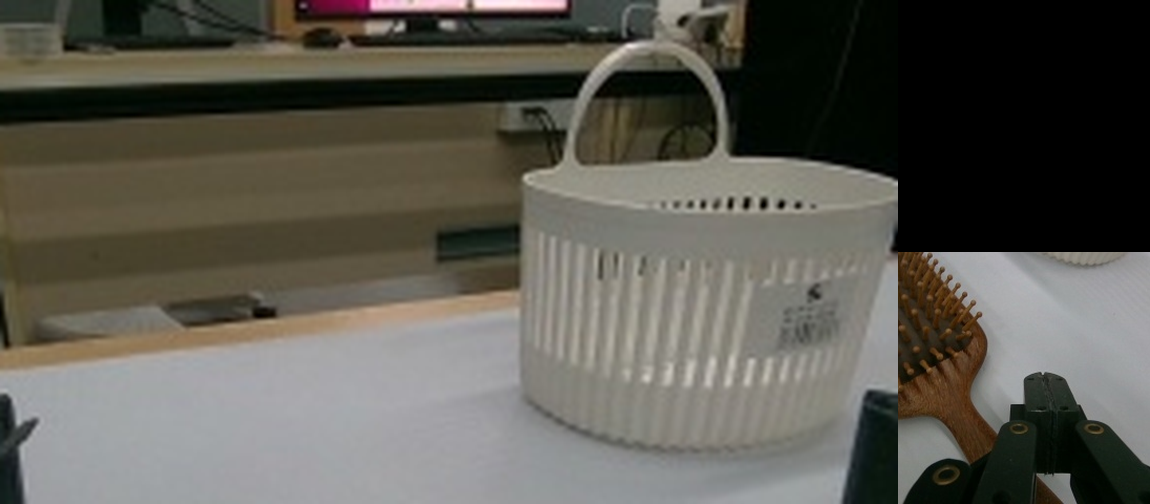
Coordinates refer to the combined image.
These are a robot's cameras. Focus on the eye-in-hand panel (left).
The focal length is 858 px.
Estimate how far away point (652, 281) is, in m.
0.322
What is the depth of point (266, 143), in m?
1.470
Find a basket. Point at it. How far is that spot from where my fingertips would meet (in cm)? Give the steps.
Where the fingertips would meet: at (410, 430), depth ≈ 11.4 cm
Basket: at (707, 297), depth ≈ 32.0 cm
Forward = object depth - fingertip depth = 32.0 - 11.4 = 20.6 cm
Right of the fingertips ≈ 12.9 cm
Down from the fingertips ≈ -3.6 cm
Total distance = √(forward² + right² + down²) = √(20.6² + 12.9² + (-3.6)²) = 24.6 cm
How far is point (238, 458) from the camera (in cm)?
34.9
